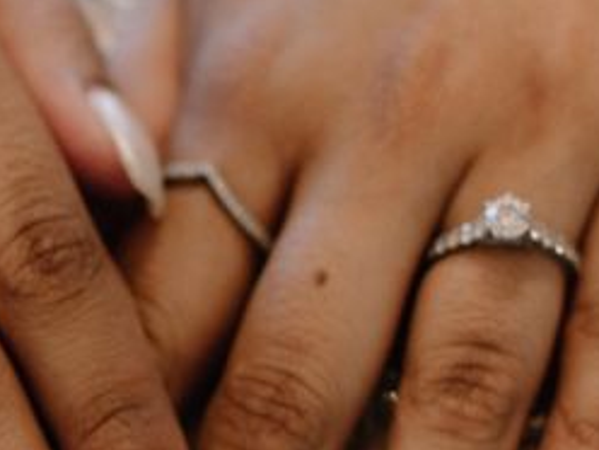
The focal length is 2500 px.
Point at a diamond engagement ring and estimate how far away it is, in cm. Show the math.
Position in the image: (506, 233)
Edge pixels: (431, 240), (576, 247)
Size in pixels = √((576 - 431)² + (247 - 240)²) = 145 px
Real size ≈ 1.9 cm
Distance = focal length · real size / size in pixels = 2500 · 1.9 / 145 = 32.8 cm
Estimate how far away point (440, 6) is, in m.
0.349
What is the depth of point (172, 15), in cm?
37.3
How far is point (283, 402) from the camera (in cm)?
32.8
